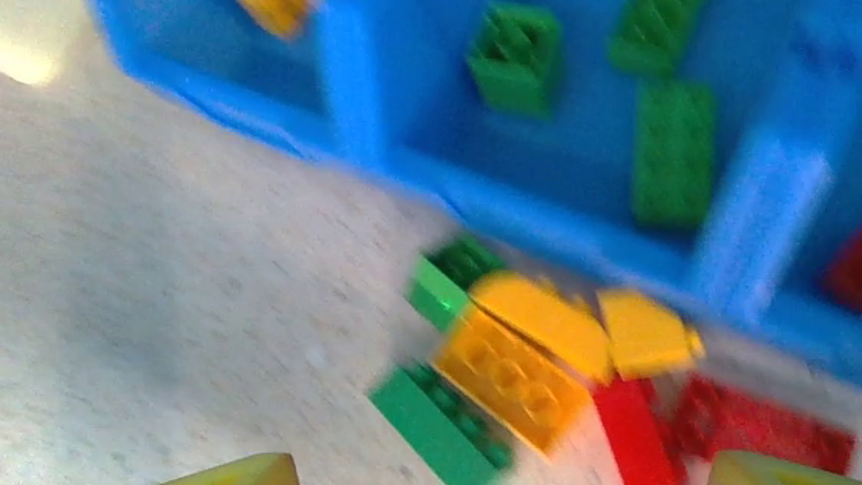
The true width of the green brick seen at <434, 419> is 2.7 cm.
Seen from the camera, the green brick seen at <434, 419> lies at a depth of 24.2 cm.
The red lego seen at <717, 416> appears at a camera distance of 23.0 cm.
